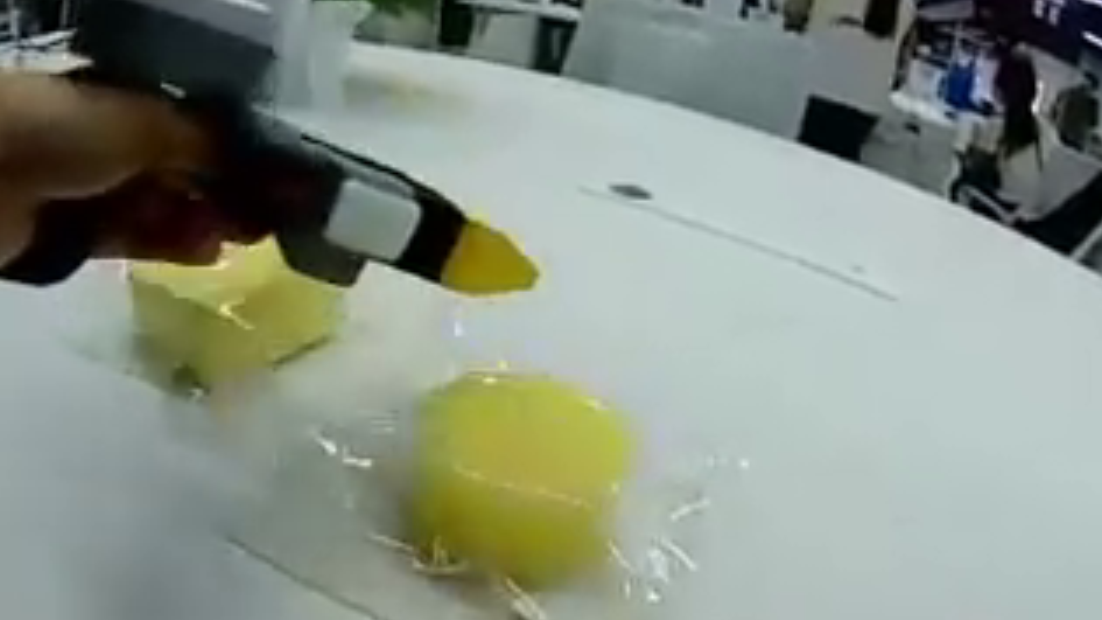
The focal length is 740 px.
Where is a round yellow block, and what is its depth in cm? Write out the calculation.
Pixel: (516, 467)
Opposite edges: (413, 454), (617, 505)
Span in the image = sqrt((617 - 413)^2 + (505 - 454)^2) = 210 px
True span: about 7.2 cm
Depth = focal length * true span / span in the image = 740 * 7.2 / 210 = 25.4 cm
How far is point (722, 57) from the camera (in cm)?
111.5
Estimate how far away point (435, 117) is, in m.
0.777
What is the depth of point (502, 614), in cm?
23.3
